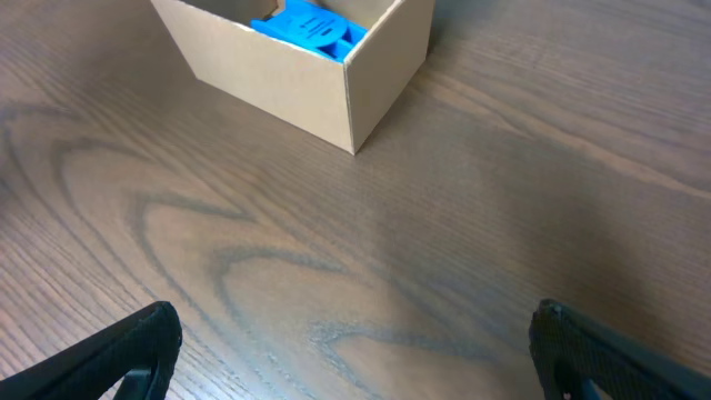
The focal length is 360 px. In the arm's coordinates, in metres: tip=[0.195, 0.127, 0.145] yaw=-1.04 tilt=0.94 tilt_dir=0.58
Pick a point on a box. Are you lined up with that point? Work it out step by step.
Box: pixel (331, 96)
Where the gripper would land if lowered straight down: (370, 372)
Offset right in the image ~ -0.022 m
Offset up in the image ~ 0.174 m
Image right, in the arm's axes = (cos(yaw), sin(yaw)) = (cos(-1.04), sin(-1.04)) = (0.506, -0.862)
Image up, in the arm's axes = (-sin(yaw), cos(yaw)) = (0.862, 0.506)
Move = offset right * image right + offset up * image up = -0.022 * (0.506, -0.862) + 0.174 * (0.862, 0.506) = (0.139, 0.107) m
Target = tip + move = (0.195, 0.127) + (0.139, 0.107) = (0.334, 0.234) m
Distance to move = sqrt(0.139**2 + 0.107**2) = 0.175 m
Lined up (within 0.02 m)? 0.175 >= 0.02, so no
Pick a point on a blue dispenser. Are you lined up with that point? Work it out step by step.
Blue dispenser: pixel (307, 26)
Where the gripper would land if lowered straight down: (370, 372)
Offset right in the image ~ -0.053 m
Offset up in the image ~ 0.297 m
Image right, in the arm's axes = (cos(yaw), sin(yaw)) = (cos(-1.04), sin(-1.04)) = (0.506, -0.862)
Image up, in the arm's axes = (-sin(yaw), cos(yaw)) = (0.862, 0.506)
Move = offset right * image right + offset up * image up = -0.053 * (0.506, -0.862) + 0.297 * (0.862, 0.506) = (0.229, 0.196) m
Target = tip + move = (0.195, 0.127) + (0.229, 0.196) = (0.424, 0.323) m
Distance to move = sqrt(0.229**2 + 0.196**2) = 0.301 m
Lined up (within 0.02 m)? 0.301 >= 0.02, so no
